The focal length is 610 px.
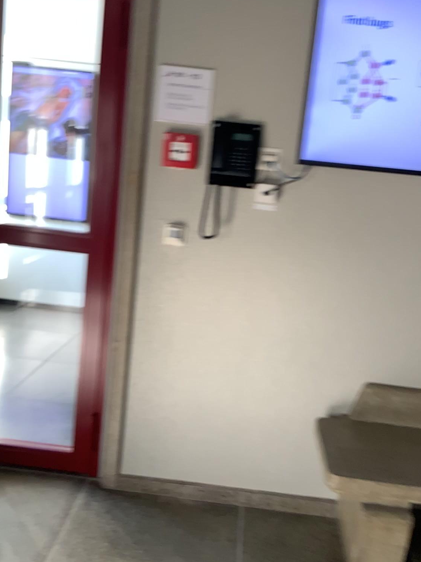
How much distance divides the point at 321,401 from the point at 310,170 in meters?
0.97

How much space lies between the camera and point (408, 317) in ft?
8.14

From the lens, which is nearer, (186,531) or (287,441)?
(186,531)

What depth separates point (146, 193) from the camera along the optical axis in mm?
2469

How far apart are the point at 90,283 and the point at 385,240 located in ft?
4.11

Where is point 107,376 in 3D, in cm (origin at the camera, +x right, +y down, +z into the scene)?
(-44, 41, 262)

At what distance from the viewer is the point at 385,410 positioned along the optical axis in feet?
8.18

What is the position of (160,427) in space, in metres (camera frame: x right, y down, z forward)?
(-0.22, 0.64, 2.65)

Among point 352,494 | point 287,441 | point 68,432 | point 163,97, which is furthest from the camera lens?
point 68,432

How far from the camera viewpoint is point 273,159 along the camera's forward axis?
241 cm

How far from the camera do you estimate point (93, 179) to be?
256cm

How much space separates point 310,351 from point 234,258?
51cm

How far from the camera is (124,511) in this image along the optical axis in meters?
2.52

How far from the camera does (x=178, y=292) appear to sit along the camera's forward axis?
2542mm

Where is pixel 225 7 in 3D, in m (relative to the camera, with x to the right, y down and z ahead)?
(0.06, -1.05, 2.32)

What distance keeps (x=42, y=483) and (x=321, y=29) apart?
2196 millimetres

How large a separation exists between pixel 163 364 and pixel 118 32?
1.37m

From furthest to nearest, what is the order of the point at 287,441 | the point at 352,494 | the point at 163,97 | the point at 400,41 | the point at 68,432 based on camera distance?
the point at 68,432 → the point at 287,441 → the point at 163,97 → the point at 400,41 → the point at 352,494

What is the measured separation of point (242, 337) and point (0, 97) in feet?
4.63

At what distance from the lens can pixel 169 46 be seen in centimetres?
236

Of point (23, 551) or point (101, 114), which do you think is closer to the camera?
point (23, 551)

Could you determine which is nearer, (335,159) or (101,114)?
(335,159)

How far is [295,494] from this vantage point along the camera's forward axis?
267cm
